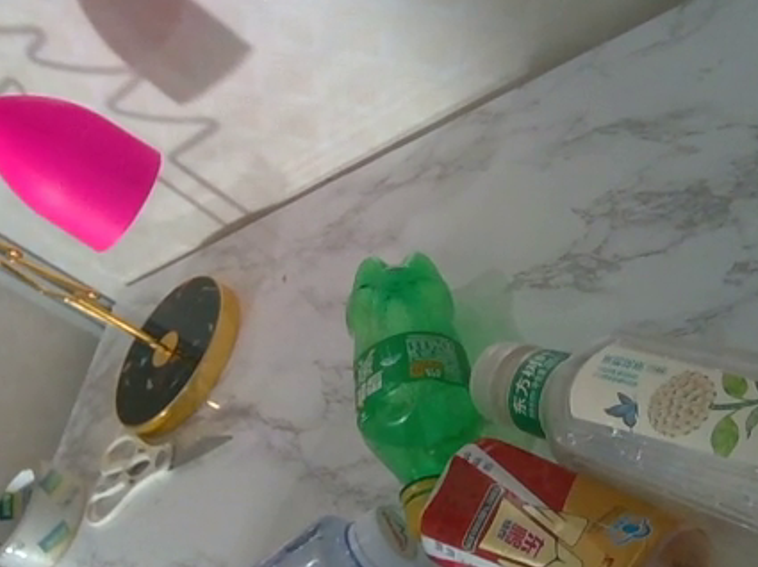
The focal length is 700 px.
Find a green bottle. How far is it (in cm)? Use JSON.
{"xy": [418, 416], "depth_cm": 33.2}
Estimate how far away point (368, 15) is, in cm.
46.4
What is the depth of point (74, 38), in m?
0.525
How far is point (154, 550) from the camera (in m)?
0.526
